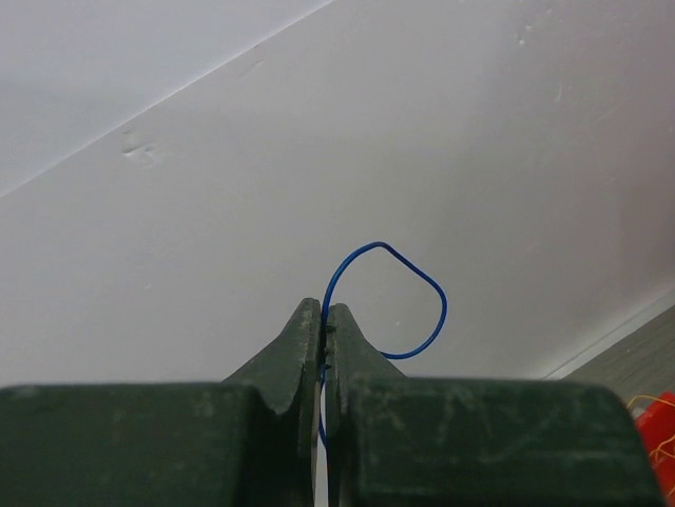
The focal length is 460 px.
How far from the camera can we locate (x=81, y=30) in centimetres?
35.9

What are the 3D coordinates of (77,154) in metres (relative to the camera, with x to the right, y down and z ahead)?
(-0.226, -0.086, 0.390)

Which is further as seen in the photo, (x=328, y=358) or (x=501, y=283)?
(x=501, y=283)

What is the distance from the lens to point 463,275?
1.863 ft

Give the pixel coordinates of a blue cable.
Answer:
[443, 301]

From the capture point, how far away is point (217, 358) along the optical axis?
1.662ft

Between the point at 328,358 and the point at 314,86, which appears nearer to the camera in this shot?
the point at 328,358

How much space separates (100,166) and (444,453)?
0.436 metres

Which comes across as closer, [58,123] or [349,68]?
[58,123]

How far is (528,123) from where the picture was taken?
0.515m

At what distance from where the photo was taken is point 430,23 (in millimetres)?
440

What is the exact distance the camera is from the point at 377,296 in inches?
21.25

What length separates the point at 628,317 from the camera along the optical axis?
69.0 cm

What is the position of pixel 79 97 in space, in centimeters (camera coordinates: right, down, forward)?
(-21.6, -13.0, 37.5)

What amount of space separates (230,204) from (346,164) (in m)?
0.124

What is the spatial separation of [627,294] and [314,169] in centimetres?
52.0

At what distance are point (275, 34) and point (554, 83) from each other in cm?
31.1

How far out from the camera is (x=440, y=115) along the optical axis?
0.479m
